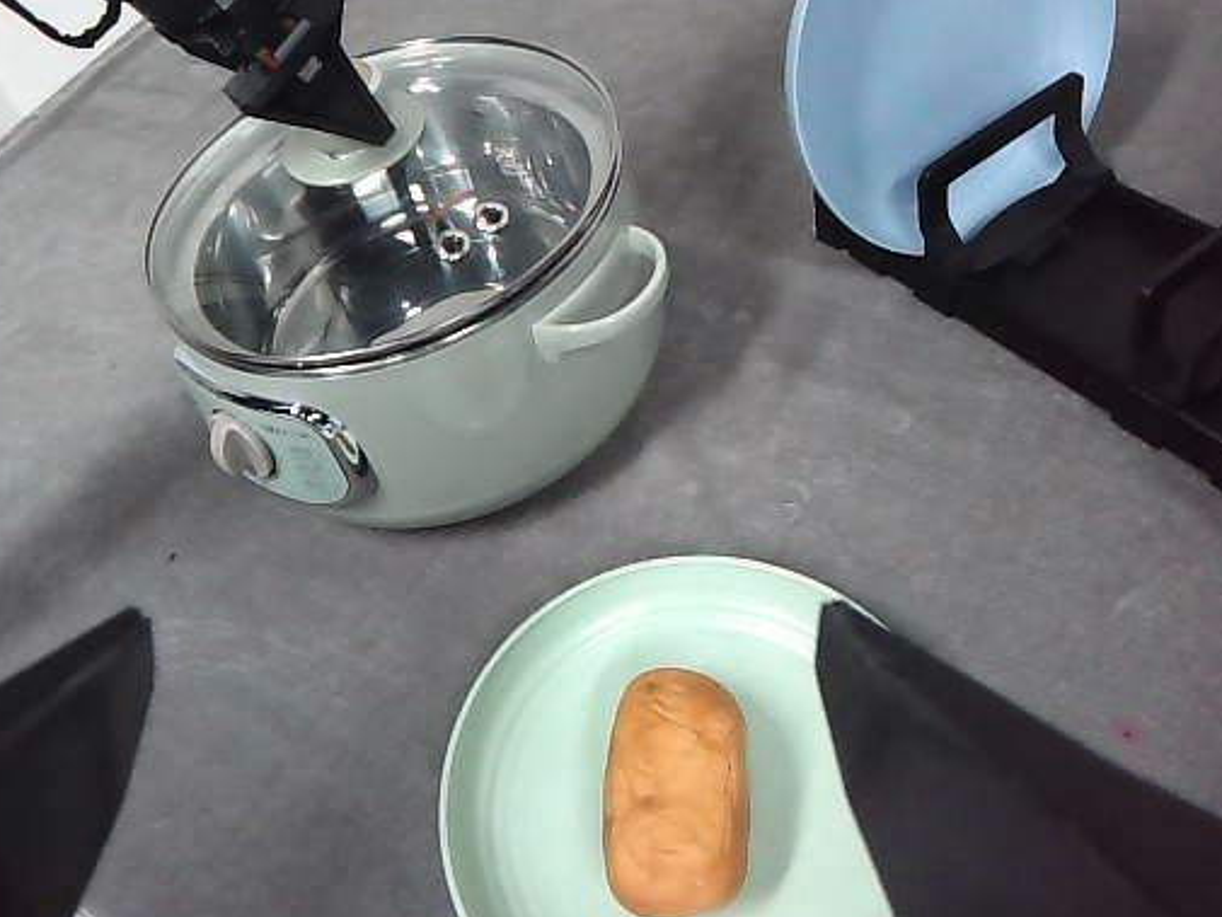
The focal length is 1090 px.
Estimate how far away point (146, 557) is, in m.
0.599
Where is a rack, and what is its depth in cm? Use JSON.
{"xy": [1094, 286], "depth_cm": 54.3}
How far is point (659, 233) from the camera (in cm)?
66.5
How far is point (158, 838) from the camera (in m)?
0.488
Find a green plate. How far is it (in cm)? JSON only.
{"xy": [514, 773], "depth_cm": 45.3}
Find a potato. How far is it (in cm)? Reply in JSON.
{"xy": [676, 789], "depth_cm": 38.6}
